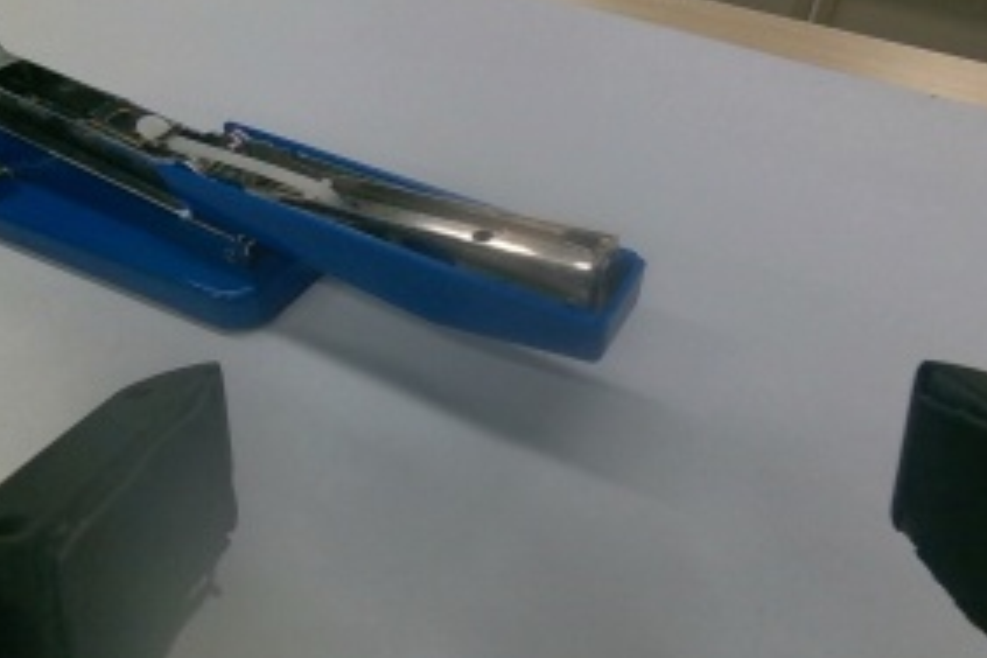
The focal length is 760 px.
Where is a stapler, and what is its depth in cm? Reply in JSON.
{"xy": [204, 218], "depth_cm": 18.3}
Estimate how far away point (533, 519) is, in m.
0.15
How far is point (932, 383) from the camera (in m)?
0.09
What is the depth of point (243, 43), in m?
0.30
